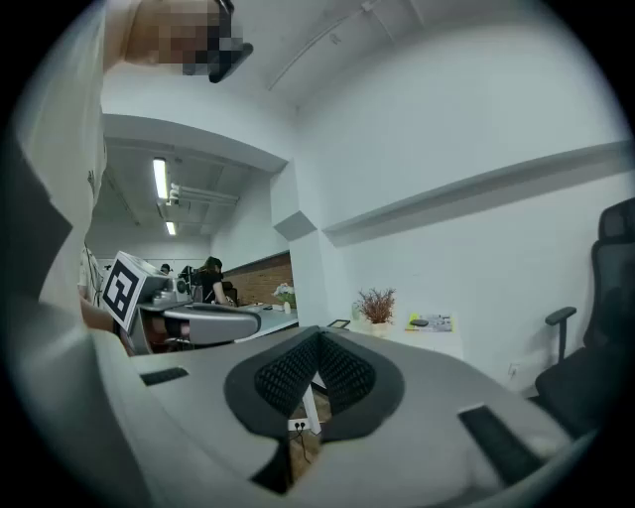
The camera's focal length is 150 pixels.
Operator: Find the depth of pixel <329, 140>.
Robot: 1.087 m.
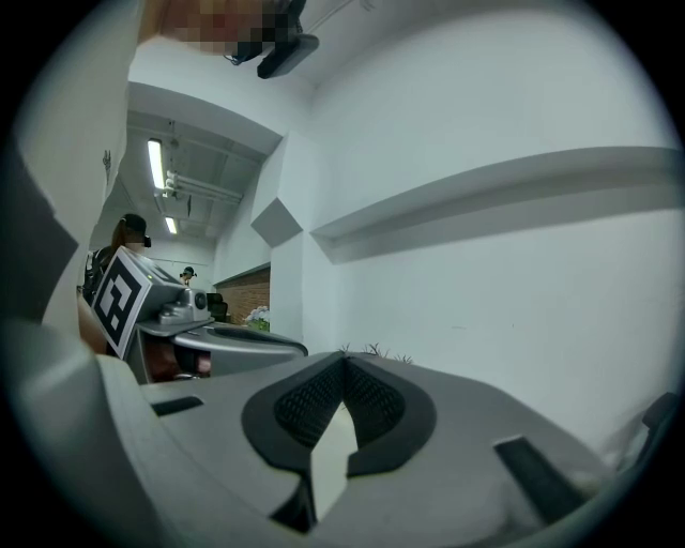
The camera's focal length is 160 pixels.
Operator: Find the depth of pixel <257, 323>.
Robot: 1.044 m.
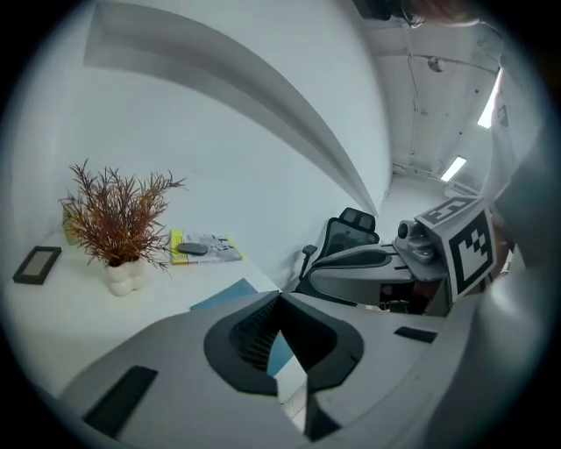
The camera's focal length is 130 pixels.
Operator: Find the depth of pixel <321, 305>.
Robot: 0.079 m.
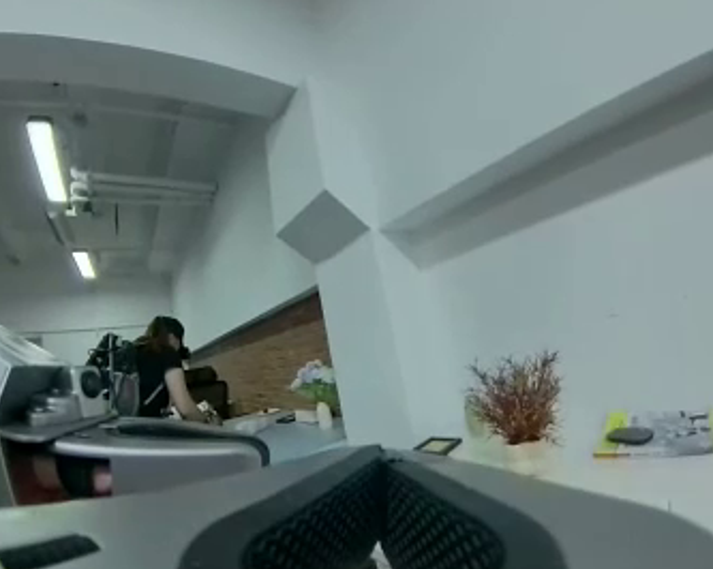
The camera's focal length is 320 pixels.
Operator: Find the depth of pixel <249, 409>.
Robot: 2.719 m.
